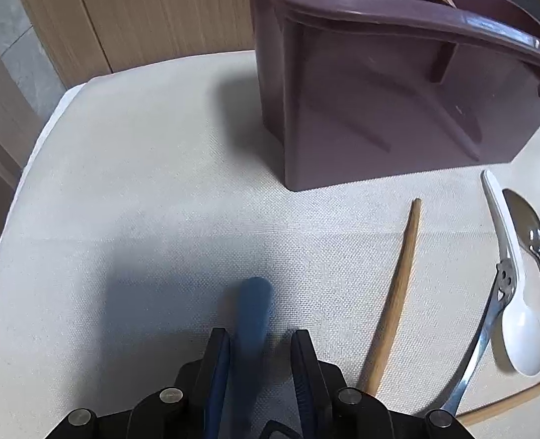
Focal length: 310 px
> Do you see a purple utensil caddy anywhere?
yes
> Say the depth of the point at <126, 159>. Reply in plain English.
It's about 0.174 m away.
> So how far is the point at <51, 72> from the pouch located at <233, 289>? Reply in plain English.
I can't see the pouch here.
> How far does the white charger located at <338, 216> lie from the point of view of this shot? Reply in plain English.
This image doesn't seem to have a white charger in it.
